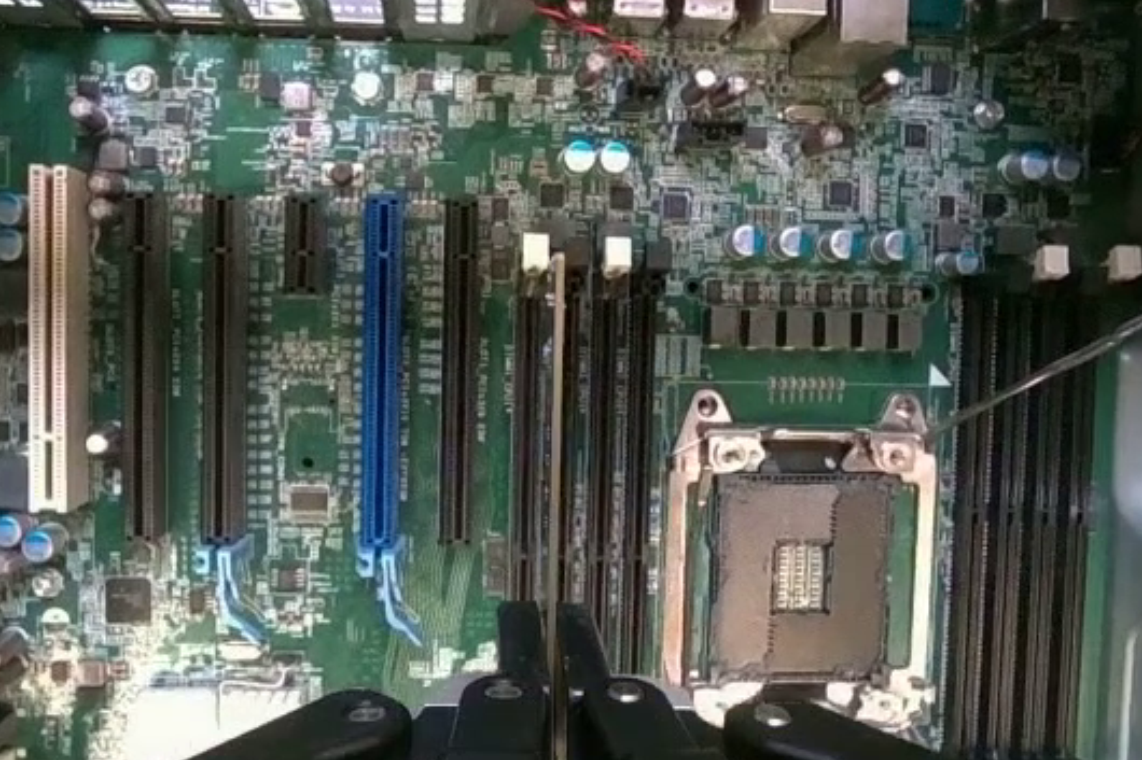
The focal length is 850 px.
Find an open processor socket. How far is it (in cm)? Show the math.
Pixel: (800, 565)
Opposite edges: (663, 557), (933, 562)
Size in the image = sqrt((933 - 663)^2 + (562 - 557)^2) = 270 px
Actual size ≈ 7.7 cm
Depth = focal length * actual size / size in the image = 850 * 7.7 / 270 = 24.2 cm
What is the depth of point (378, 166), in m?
0.224
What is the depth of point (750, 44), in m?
0.223
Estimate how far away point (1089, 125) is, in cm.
23.5
